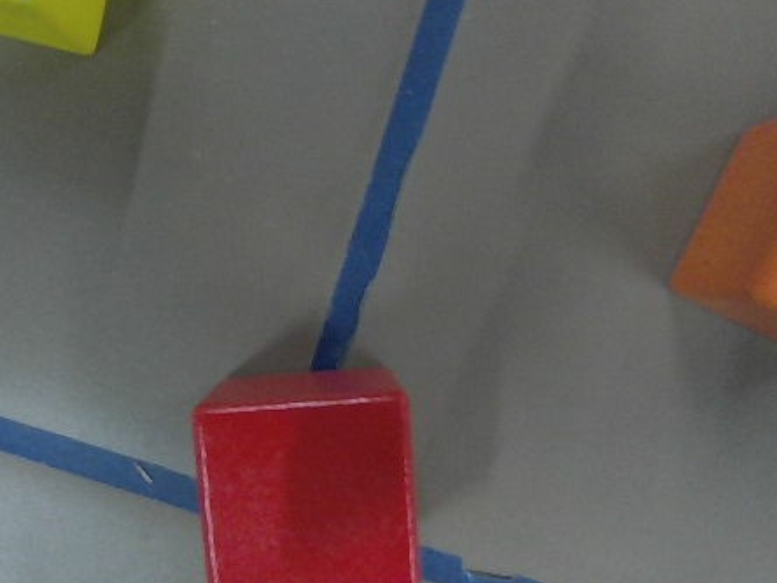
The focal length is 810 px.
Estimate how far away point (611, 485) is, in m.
0.232
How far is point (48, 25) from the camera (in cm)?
19.3
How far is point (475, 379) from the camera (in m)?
0.229
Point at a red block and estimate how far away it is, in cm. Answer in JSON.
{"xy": [305, 452], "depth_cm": 18.2}
